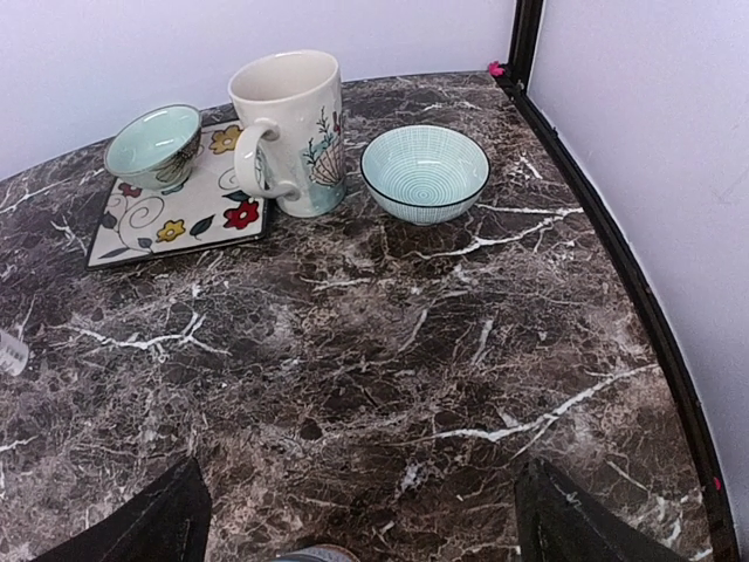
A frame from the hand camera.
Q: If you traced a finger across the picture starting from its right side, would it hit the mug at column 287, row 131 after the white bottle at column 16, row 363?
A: no
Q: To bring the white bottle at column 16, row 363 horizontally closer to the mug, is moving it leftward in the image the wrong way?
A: yes
